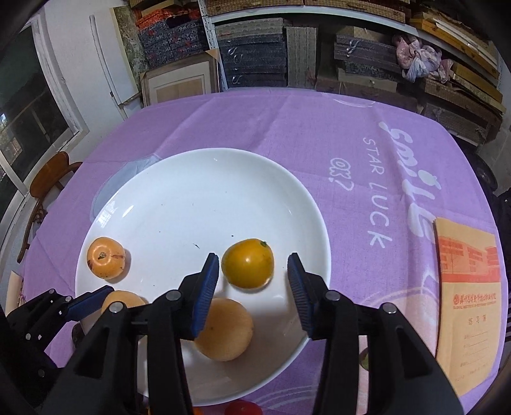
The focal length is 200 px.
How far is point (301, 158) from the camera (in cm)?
24.7
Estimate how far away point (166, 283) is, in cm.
16.2
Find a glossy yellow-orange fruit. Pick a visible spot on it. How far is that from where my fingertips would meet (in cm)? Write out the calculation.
Where the fingertips would meet: at (254, 264), depth ≈ 12.9 cm
Glossy yellow-orange fruit: at (247, 263), depth ≈ 13.0 cm
Forward = object depth − fingertip depth = 13.0 − 12.9 = 0.1 cm
Right of the fingertips ≈ -0.5 cm
Down from the fingertips ≈ 0.0 cm
Total distance = √(forward² + right² + down²) = √(0.1² + (-0.5)² + 0.0²) = 0.5 cm
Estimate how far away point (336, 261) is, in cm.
16.0
